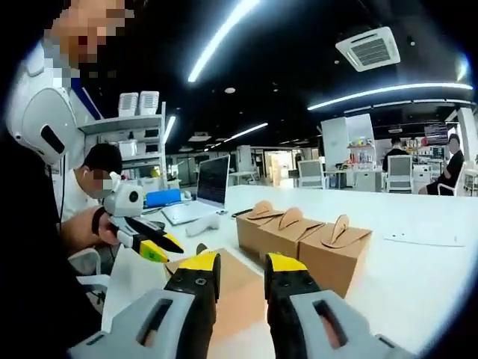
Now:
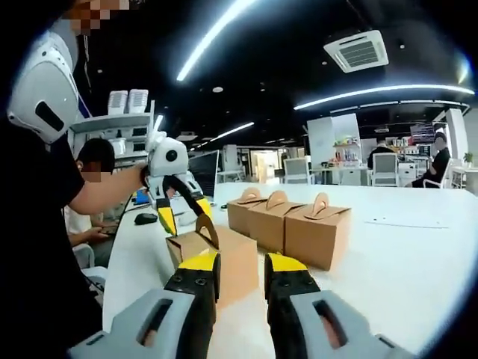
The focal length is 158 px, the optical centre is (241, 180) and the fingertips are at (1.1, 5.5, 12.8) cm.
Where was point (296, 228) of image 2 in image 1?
[312, 255]
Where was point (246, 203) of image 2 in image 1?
[257, 219]
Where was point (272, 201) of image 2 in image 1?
[285, 220]
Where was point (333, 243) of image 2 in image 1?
[351, 275]
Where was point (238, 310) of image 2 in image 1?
[245, 337]
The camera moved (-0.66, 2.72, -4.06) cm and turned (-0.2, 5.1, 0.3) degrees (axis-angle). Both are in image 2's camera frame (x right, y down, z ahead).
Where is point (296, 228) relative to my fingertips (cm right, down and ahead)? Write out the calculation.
In image 1: (312, 255)
Lens distortion: too large to triangulate
Depth ≈ 24.1 cm
Right of the camera ≈ 9.1 cm
Down from the camera ≈ 7.9 cm
From the fingertips = (right, down, depth) − fingertips = (9.1, 7.9, 24.1) − (1.1, 5.5, 12.8) = (8.0, 2.4, 11.3) cm
Between the fingers? no
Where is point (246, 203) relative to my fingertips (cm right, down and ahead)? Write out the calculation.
In image 1: (257, 219)
Lens distortion: small
Corrected for the turn = (257, 219) rotated by (0.2, -5.1, -0.3) degrees = (243, 218)
Parallax in y = 218 − 203 = 15 px
Pixels from centre = 218 − 180 = 38 px
Depth = (focal length × move down − pixels from centre × move ahead) / parallax = (158 × 2.72 − 38 × (-4.06)) / 15 = (429.76 − (-154.28)) / 15 = 584.04 / 15 = 38.9 cm
Right of the camera ≈ 1.3 cm
Down from the camera ≈ 5.8 cm
From the fingertips = (right, down, depth) − fingertips = (1.3, 5.8, 38.9) − (1.1, 5.5, 12.8) = (0.2, 0.3, 26.1) cm
Between the fingers? no
